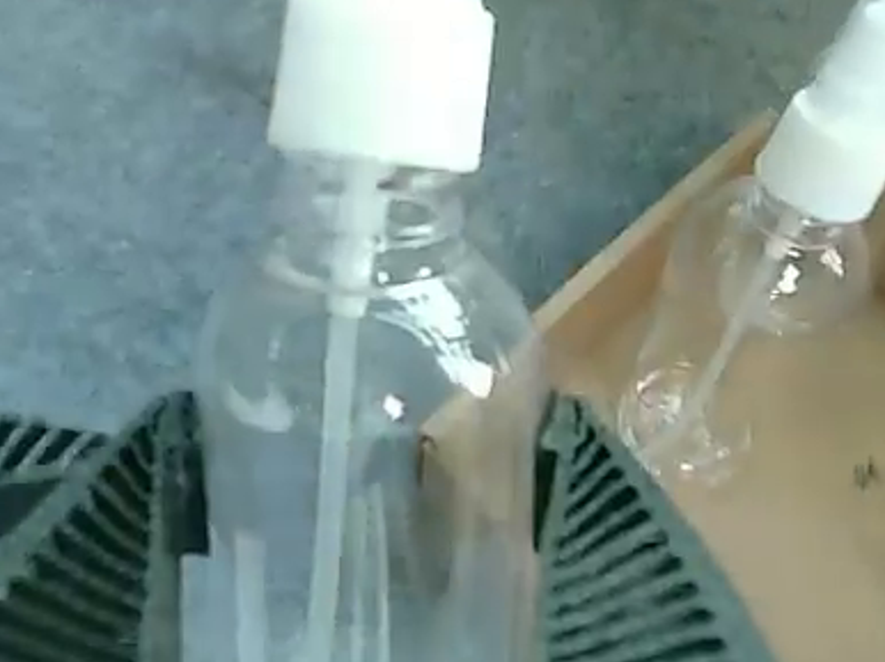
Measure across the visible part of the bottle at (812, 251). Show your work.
Real span ≈ 3.7 cm
Opposite edges: (726, 185), (868, 294)
Span in the image = √((868 − 726)² + (294 − 185)²) = 179 px
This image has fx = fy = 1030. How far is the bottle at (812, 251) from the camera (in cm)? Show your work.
Depth = focal length × real span ÷ span in the image = 1030 × 3.7 ÷ 179 = 21.3 cm
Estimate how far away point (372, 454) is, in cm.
11.4
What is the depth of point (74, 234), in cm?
32.9
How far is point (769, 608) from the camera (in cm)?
25.9
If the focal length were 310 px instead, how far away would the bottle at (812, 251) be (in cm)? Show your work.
Depth = focal length × real span ÷ span in the image = 310 × 3.7 ÷ 179 = 6.4 cm
